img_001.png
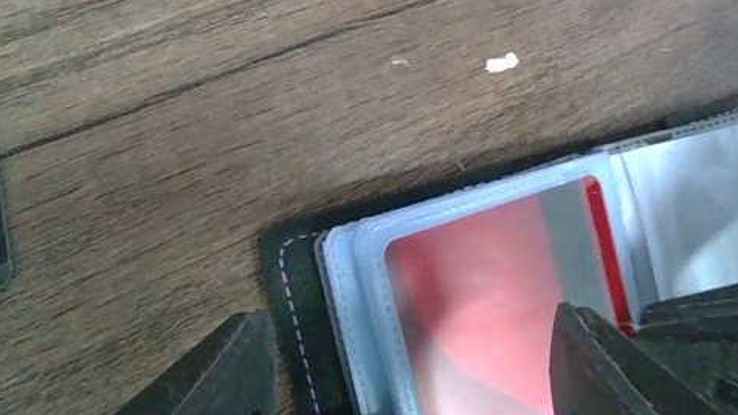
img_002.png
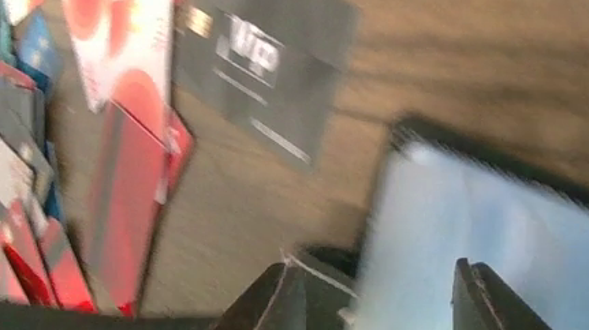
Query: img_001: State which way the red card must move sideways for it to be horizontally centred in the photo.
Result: Left.
